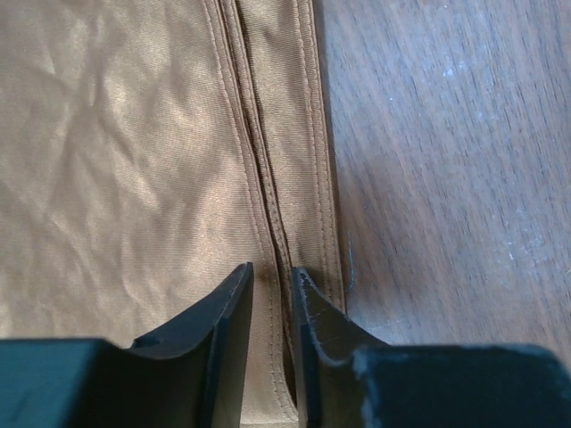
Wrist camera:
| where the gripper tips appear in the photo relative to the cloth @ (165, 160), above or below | below |
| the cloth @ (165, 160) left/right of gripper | left |
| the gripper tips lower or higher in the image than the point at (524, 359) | higher |
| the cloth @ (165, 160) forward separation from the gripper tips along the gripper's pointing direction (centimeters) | 4.0 |
